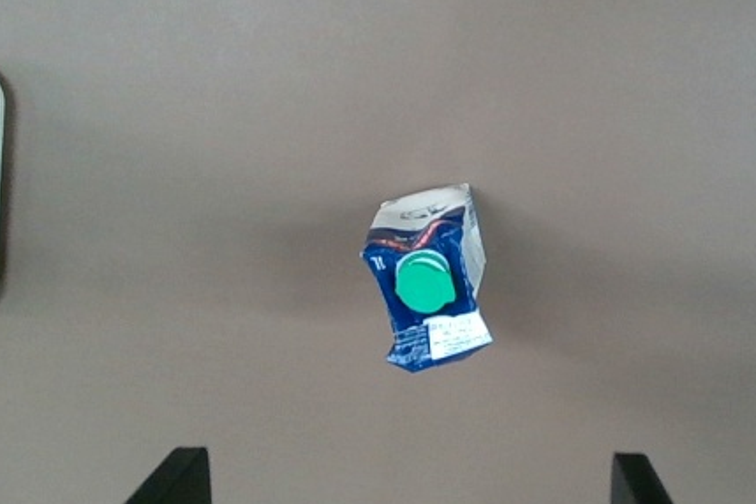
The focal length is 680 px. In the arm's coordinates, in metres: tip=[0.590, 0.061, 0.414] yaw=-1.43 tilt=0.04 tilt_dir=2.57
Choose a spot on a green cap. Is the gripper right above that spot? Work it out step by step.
Green cap: pixel (425, 284)
Spot straight below the gripper: (450, 270)
Offset right in the picture ≈ -0.014 m
Offset up in the picture ≈ -0.008 m
Picture right, in the arm's axes = (cos(yaw), sin(yaw)) = (cos(-1.43), sin(-1.43)) = (0.140, -0.990)
Picture up, in the arm's axes = (-sin(yaw), cos(yaw)) = (0.990, 0.140)
Move = offset right × picture right + offset up × picture up = -0.014 × (0.140, -0.990) + (-0.008) × (0.990, 0.140) = (-0.010, 0.013) m
Target = tip + move = (0.590, 0.061) + (-0.010, 0.013) = (0.580, 0.074) m
Distance to move = √((-0.010)² + 0.013²) = 0.016 m
Lined up (within 0.02 m)? 0.016 < 0.02, so yes
